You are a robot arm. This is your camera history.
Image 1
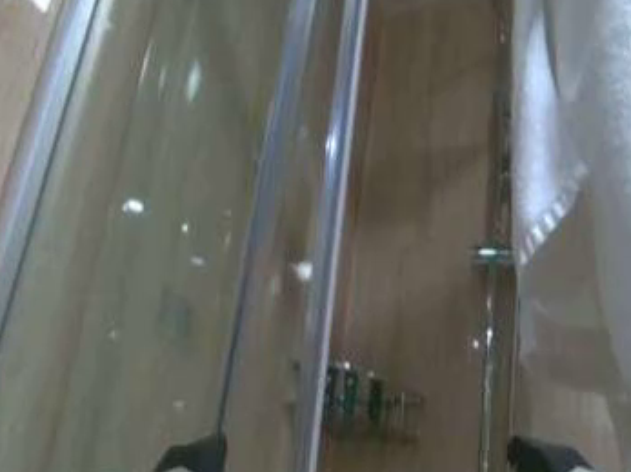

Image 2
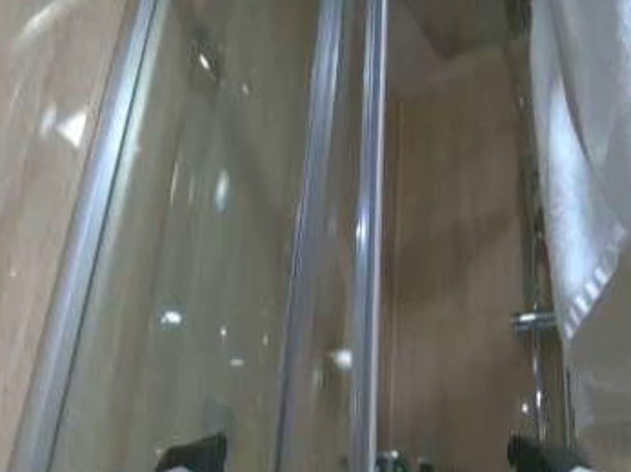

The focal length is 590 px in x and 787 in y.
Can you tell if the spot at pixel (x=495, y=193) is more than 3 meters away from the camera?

nope

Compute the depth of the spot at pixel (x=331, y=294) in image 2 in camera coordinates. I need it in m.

0.554 meters

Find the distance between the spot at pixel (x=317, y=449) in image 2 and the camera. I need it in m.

0.505 meters

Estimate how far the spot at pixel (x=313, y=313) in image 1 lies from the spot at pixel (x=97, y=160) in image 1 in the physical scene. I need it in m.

0.422 meters

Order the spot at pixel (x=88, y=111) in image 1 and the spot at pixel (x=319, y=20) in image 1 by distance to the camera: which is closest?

the spot at pixel (x=319, y=20) in image 1

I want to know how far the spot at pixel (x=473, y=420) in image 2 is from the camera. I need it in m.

1.276 meters

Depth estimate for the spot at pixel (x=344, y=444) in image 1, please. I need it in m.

1.335 meters

